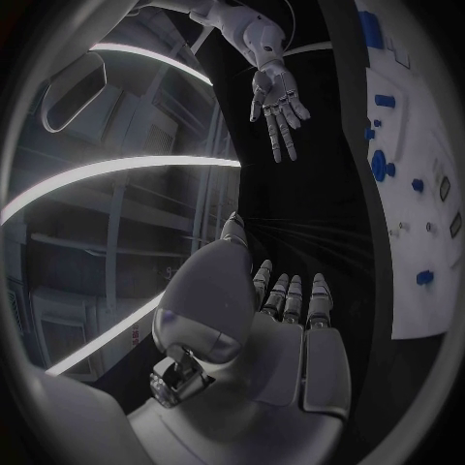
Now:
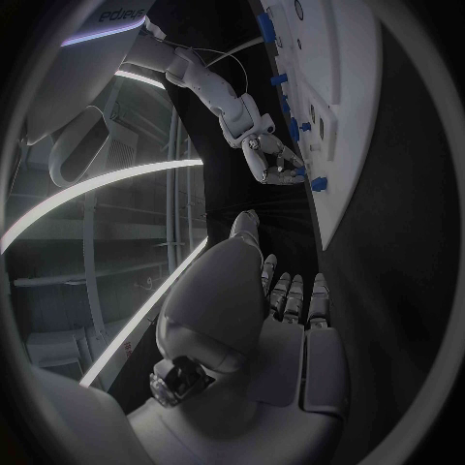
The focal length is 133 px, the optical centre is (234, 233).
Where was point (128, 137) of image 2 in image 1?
[167, 124]
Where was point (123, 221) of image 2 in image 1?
[152, 206]
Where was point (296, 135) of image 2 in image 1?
[379, 174]
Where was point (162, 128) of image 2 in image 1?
[202, 122]
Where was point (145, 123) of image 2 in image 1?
[186, 114]
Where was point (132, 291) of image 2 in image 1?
[149, 275]
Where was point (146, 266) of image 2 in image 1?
[168, 255]
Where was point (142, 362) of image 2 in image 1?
[146, 359]
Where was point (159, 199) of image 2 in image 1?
[191, 192]
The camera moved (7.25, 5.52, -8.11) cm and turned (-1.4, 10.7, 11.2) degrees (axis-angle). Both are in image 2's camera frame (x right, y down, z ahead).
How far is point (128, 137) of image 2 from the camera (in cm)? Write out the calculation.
In image 1: (167, 124)
Lens distortion: too large to triangulate
Depth by eye ~ 169.9 cm
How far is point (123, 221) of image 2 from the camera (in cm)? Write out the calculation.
In image 1: (152, 206)
Lens distortion: too large to triangulate
Depth by eye ~ 165.2 cm
